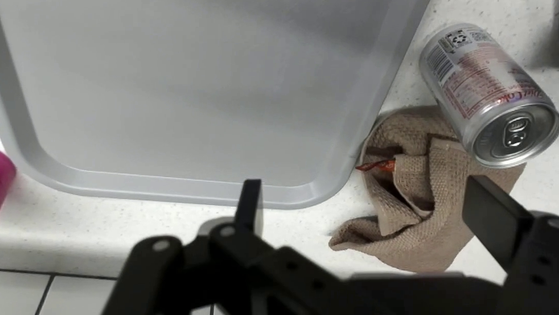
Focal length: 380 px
[request] How much more distant from the viewpoint is the spot at [126, 208] than the spot at [203, 252]? Use inches.
[reply] 11.6 inches
[request] From where this photo was taken, how far away is the spot at [349, 197]? Use inches.
[reply] 16.6 inches
[request] What depth does the camera see the crumpled brown woven cloth seen at [443, 211] at? Use inches.
[reply] 12.8 inches
[request] So how far away from us is the spot at [66, 254] in this picture? Use inches.
[reply] 18.2 inches
